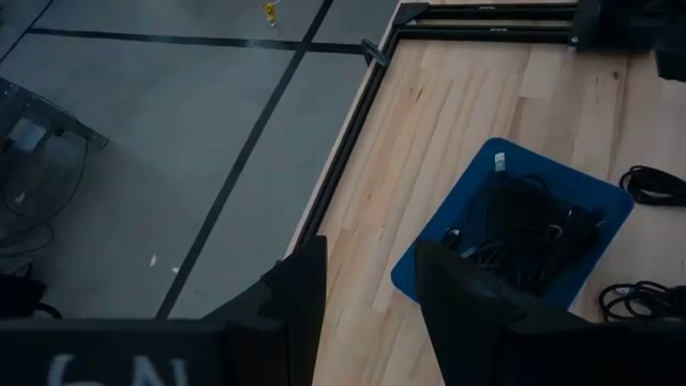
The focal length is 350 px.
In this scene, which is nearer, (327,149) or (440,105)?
(440,105)

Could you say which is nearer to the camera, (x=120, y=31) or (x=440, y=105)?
(x=440, y=105)

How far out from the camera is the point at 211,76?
239.0 centimetres

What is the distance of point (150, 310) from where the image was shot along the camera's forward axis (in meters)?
1.719

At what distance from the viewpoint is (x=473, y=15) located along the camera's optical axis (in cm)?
67.1

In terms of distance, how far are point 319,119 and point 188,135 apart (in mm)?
914

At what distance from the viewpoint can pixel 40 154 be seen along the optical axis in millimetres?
2642

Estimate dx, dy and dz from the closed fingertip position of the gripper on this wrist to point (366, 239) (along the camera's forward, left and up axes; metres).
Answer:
(0.451, -0.023, -0.051)

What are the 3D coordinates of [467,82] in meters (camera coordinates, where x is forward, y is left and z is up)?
(0.625, -0.221, 0.207)

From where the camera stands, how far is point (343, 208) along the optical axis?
0.598 m

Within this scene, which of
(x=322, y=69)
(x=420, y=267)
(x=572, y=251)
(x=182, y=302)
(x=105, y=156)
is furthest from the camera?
(x=105, y=156)

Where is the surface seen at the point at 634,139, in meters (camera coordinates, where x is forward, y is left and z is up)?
(0.491, -0.413, 0.081)

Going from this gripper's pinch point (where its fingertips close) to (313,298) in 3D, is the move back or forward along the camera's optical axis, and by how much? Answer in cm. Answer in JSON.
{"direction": "back", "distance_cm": 3.1}

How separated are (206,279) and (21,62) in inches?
140.31

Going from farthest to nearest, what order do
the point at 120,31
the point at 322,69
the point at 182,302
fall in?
the point at 120,31, the point at 322,69, the point at 182,302

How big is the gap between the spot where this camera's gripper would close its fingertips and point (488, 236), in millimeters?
400

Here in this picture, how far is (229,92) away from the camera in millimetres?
2254

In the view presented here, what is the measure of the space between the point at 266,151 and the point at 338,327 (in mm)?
1533

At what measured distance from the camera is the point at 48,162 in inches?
101.22

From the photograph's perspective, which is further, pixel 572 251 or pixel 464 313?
pixel 572 251

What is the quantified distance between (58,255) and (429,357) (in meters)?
2.506

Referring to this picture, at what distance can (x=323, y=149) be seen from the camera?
5.887 feet

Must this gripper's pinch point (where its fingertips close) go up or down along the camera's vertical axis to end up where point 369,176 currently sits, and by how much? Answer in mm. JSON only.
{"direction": "up", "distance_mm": 54}

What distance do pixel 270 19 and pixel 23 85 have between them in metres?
2.660

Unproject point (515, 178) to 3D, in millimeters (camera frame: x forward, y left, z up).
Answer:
(493, -242, 25)

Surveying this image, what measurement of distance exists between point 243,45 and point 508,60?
2.227 metres

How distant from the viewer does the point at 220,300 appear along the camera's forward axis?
63.37 inches
